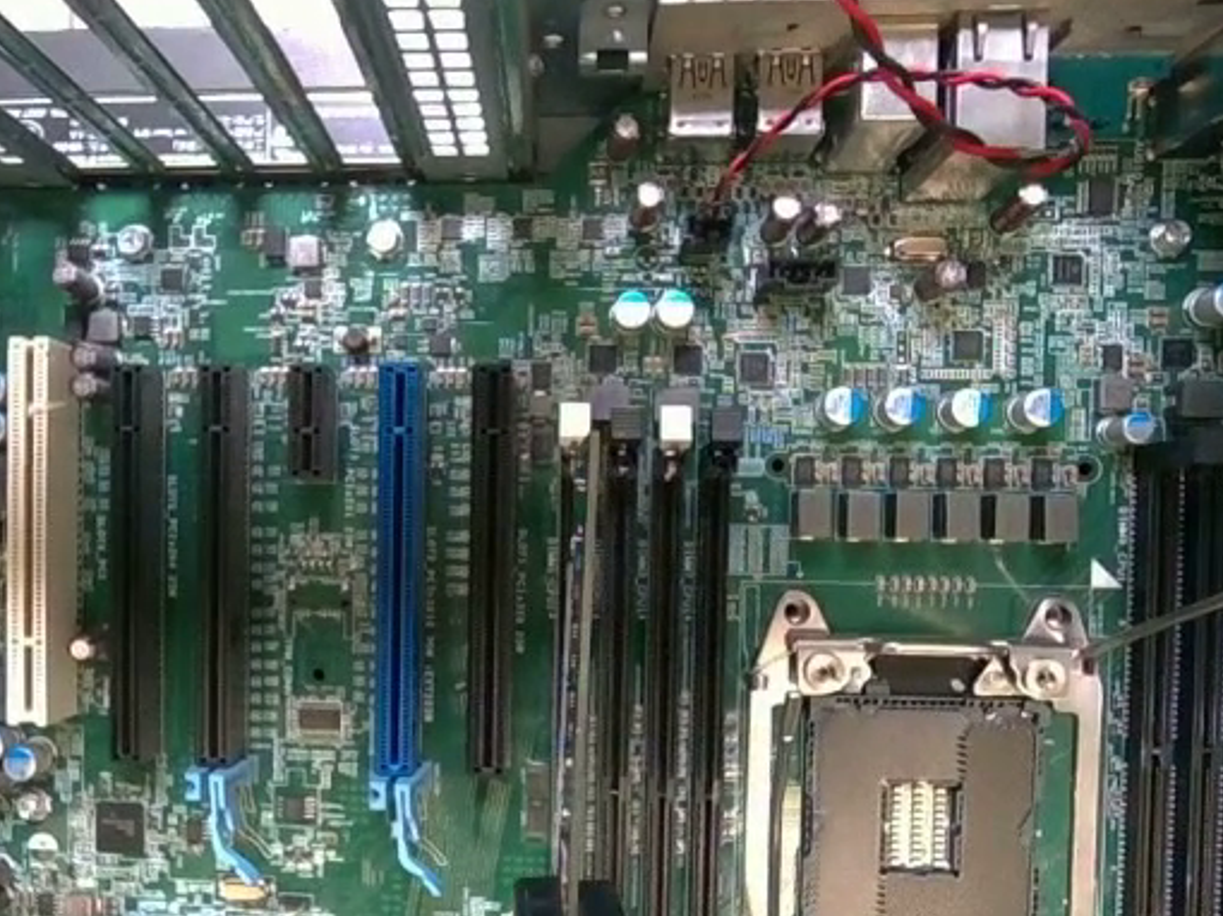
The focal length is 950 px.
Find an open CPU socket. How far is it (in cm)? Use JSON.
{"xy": [917, 816], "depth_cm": 20.9}
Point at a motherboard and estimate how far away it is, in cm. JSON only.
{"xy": [312, 758], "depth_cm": 22.0}
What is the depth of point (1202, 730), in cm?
20.0
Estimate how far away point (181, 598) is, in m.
0.22
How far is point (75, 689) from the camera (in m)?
0.22
